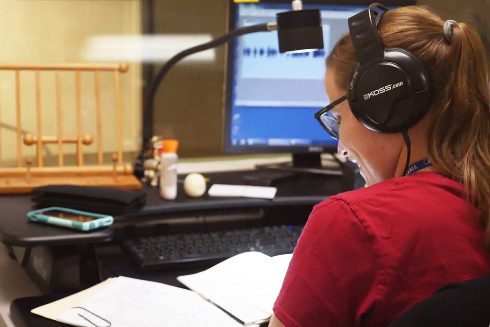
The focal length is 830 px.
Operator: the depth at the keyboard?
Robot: 1.5 meters
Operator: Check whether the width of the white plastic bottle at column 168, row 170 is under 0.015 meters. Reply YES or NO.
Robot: NO
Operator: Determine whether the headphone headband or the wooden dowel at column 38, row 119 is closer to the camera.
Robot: the headphone headband
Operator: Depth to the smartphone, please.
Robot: 1.4 meters
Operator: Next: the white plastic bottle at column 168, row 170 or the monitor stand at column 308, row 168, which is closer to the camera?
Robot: the white plastic bottle
